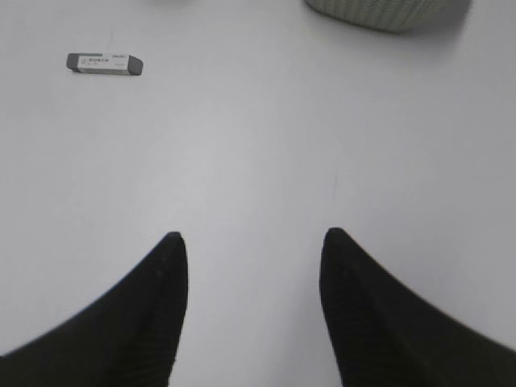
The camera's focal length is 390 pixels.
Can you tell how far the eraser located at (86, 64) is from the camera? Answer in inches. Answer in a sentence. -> In camera coordinates, the eraser located at (86, 64) has a depth of 13.8 inches.
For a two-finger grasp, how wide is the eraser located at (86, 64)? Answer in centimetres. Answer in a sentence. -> The true width of the eraser located at (86, 64) is 1.8 centimetres.
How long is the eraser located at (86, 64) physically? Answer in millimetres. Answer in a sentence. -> The maximum extent of the eraser located at (86, 64) is roughly 64 millimetres.
